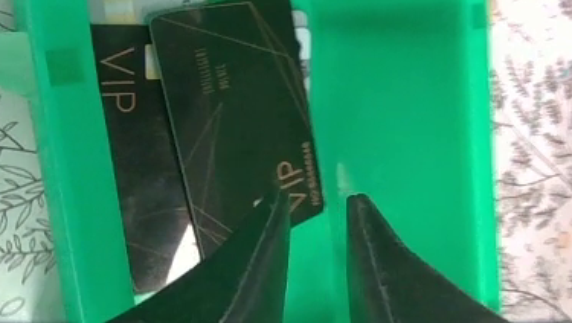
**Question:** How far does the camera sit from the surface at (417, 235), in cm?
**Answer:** 21.0 centimetres

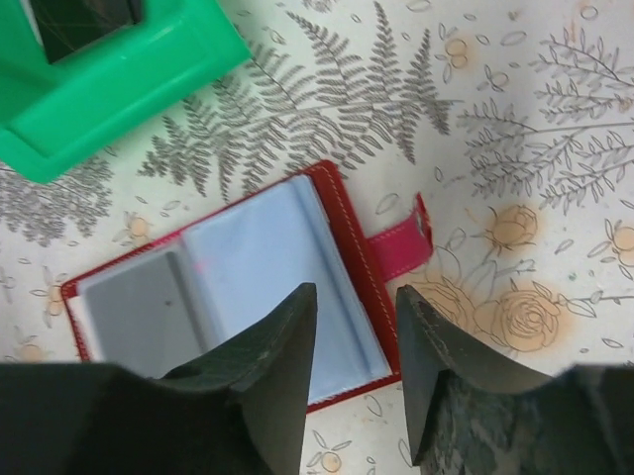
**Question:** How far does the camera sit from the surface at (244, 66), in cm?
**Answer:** 21.6 centimetres

